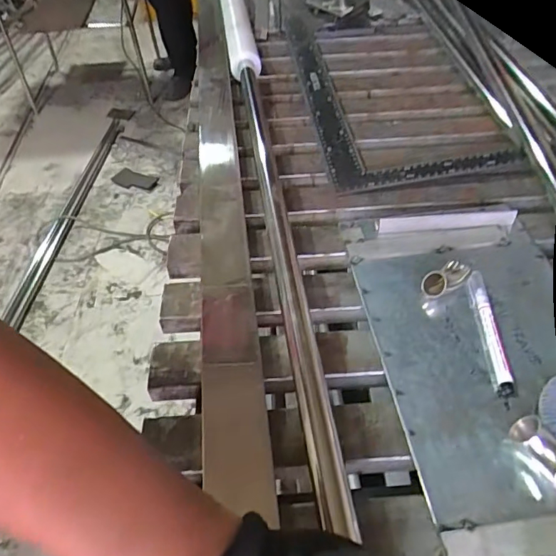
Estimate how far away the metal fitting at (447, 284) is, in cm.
46.4
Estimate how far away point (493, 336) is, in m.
0.43
